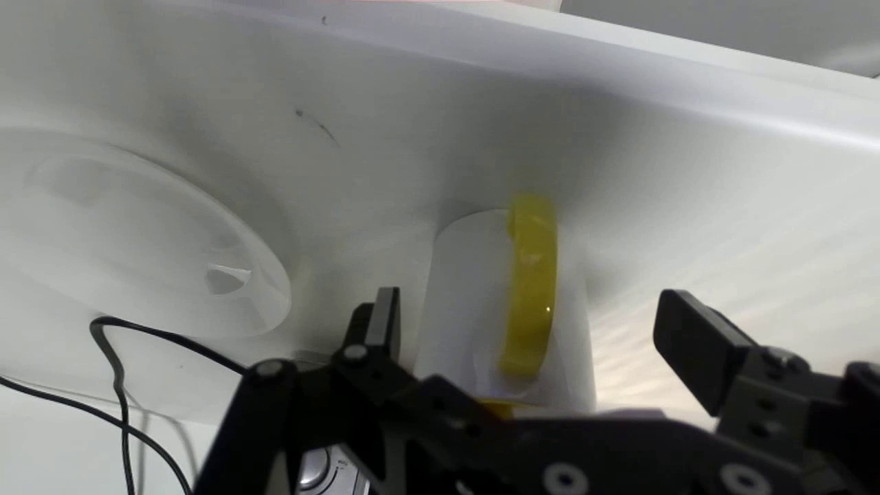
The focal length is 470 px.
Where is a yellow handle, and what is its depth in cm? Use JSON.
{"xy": [530, 217], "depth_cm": 17.7}
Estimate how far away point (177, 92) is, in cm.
20.0
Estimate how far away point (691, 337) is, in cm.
13.9
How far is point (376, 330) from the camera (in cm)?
12.6
